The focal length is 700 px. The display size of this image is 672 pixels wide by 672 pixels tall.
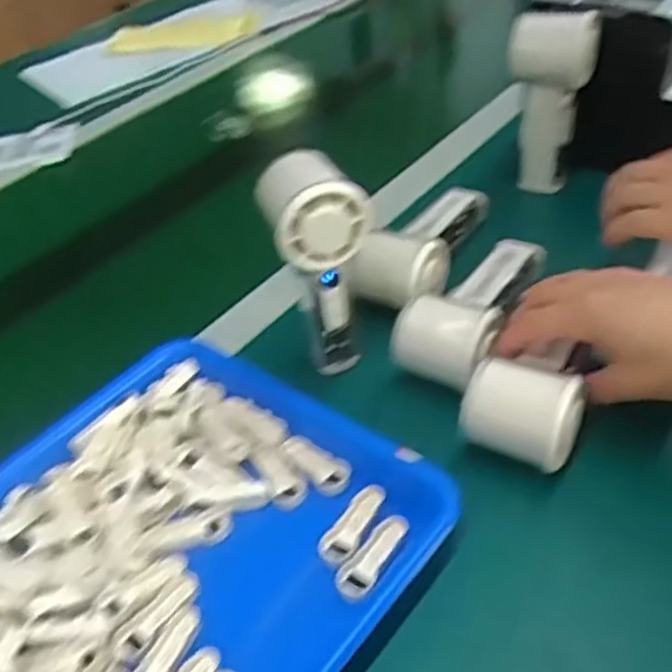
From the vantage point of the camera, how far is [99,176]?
78.0cm

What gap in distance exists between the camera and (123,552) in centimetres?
39.1

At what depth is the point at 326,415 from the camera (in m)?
0.450

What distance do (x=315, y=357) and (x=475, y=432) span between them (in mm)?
140

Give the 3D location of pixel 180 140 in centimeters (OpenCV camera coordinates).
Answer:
(-18.6, -23.4, 84.0)

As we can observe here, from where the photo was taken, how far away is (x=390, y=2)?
1240 mm

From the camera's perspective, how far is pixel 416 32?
136.8cm

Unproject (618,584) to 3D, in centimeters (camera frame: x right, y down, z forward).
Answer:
(15.1, 13.3, 37.6)

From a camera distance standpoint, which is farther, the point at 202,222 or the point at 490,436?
the point at 202,222

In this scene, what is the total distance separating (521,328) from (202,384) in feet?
0.716

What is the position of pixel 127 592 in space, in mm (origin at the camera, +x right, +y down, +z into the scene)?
(-113, 139, 381)

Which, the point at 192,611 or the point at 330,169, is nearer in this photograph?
the point at 192,611

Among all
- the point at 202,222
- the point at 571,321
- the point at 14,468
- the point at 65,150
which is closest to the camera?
the point at 571,321

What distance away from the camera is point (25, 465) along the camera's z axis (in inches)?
17.60

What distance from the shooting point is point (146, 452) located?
0.438 meters

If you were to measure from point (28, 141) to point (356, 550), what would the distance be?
0.735 m

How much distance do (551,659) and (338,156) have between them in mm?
1242

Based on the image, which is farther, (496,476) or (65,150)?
(65,150)

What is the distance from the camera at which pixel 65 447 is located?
0.456 metres

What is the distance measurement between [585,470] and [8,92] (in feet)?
3.273

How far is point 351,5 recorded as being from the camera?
3.892 feet

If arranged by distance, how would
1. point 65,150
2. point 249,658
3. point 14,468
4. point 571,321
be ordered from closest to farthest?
point 249,658 → point 571,321 → point 14,468 → point 65,150

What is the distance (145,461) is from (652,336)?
30.3 centimetres
